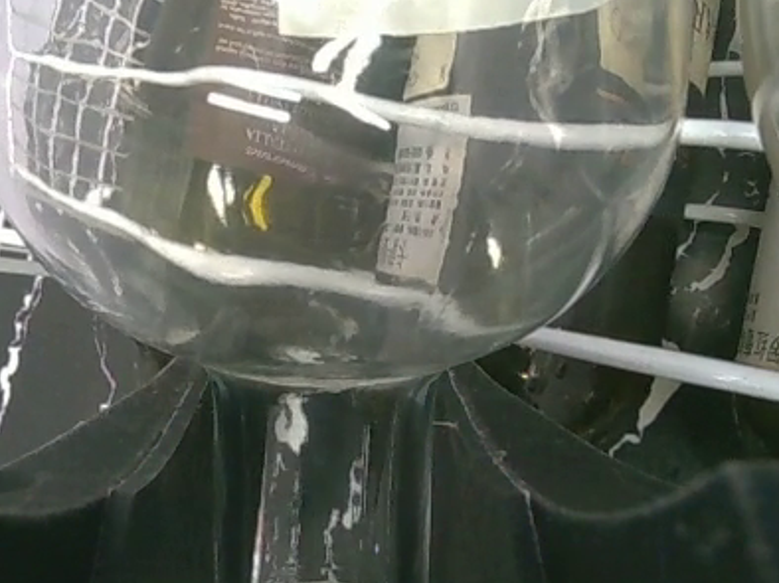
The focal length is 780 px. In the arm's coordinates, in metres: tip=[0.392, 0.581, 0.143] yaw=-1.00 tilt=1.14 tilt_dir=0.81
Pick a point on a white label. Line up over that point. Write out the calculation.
White label: pixel (426, 161)
Going straight down, the gripper lands at: (325, 342)
Error right in the image ≈ 0.042 m
Error up in the image ≈ 0.013 m
Image right, in the arm's axes = (cos(yaw), sin(yaw)) = (cos(-1.00), sin(-1.00)) = (0.540, -0.841)
Image up, in the arm's axes = (-sin(yaw), cos(yaw)) = (0.841, 0.540)
Move = error right × image right + error up × image up = 0.042 × (0.540, -0.841) + 0.013 × (0.841, 0.540) = (0.034, -0.028) m
Goal = tip + move = (0.392, 0.581) + (0.034, -0.028) = (0.426, 0.553) m
Length of the move = √(0.034² + (-0.028)²) = 0.044 m
Lined up already (within 0.02 m)? 0.044 ≥ 0.02, so no
